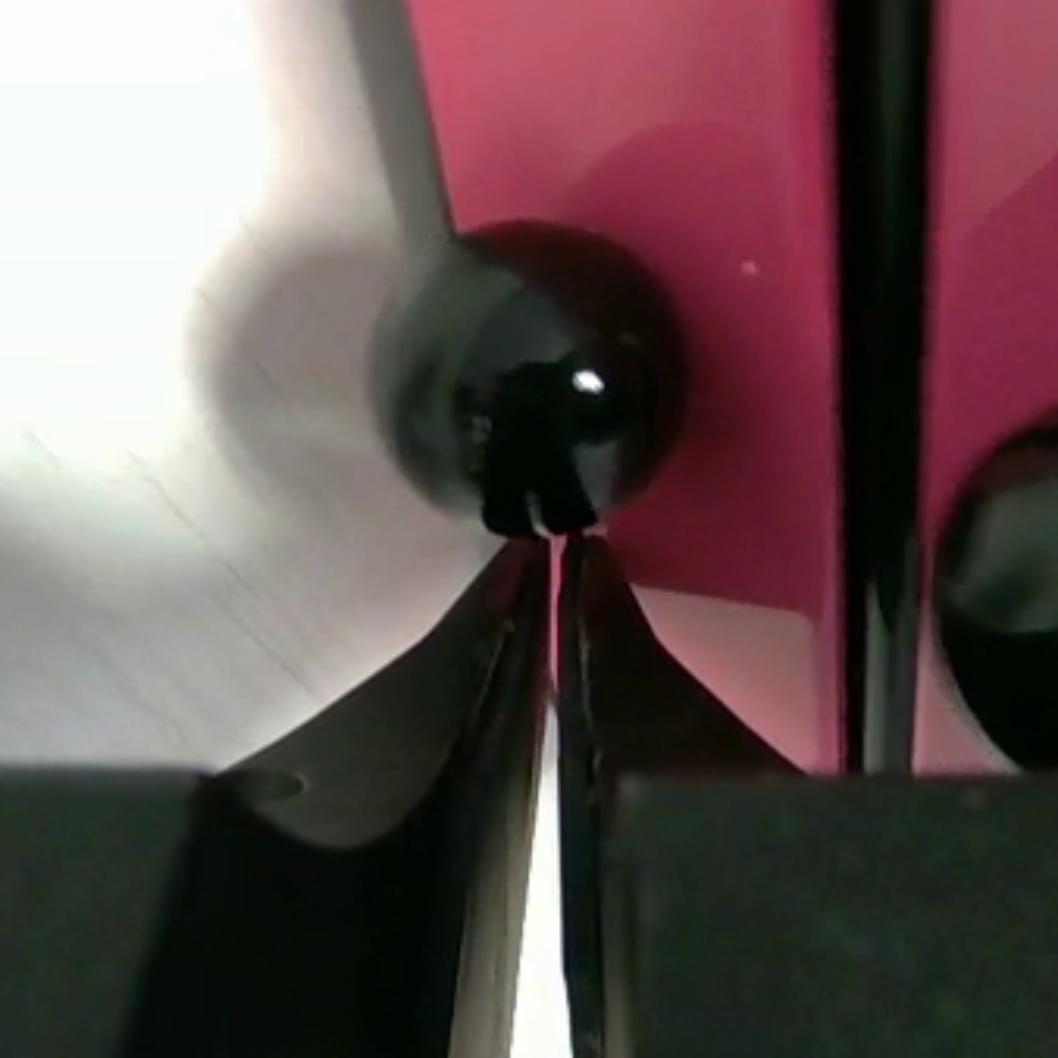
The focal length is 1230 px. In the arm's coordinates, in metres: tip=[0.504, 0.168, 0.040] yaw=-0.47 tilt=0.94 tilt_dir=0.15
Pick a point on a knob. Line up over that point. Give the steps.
Knob: pixel (533, 361)
Spot straight below the gripper: (553, 561)
Gap right in the image ~ -0.023 m
Gap up in the image ~ 0.037 m
Image right, in the arm's axes = (cos(yaw), sin(yaw)) = (cos(-0.47), sin(-0.47)) = (0.892, -0.453)
Image up, in the arm's axes = (-sin(yaw), cos(yaw)) = (0.453, 0.892)
Move = gap right * image right + gap up * image up = -0.023 * (0.892, -0.453) + 0.037 * (0.453, 0.892) = (-0.004, 0.043) m
Goal = tip + move = (0.504, 0.168) + (-0.004, 0.043) = (0.500, 0.211) m
Length of the move = sqrt((-0.004)**2 + 0.043**2) = 0.043 m
Lined up before moving (within 0.02 m)? 0.043 >= 0.02, so no
